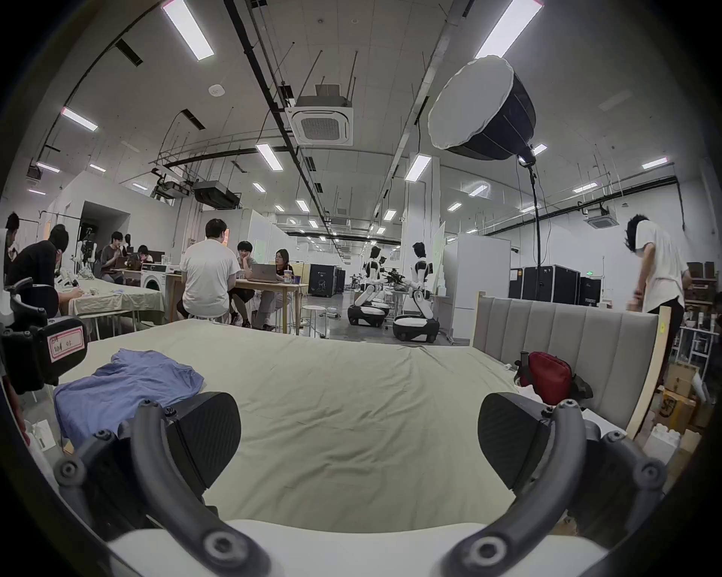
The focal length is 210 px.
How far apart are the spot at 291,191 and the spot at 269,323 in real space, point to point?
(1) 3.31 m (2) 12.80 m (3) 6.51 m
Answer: 3
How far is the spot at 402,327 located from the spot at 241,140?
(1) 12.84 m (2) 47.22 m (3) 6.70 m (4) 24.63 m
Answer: 3
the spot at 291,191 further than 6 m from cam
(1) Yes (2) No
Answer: 1
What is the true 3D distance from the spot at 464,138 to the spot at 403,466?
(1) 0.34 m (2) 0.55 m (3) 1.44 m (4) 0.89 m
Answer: 3
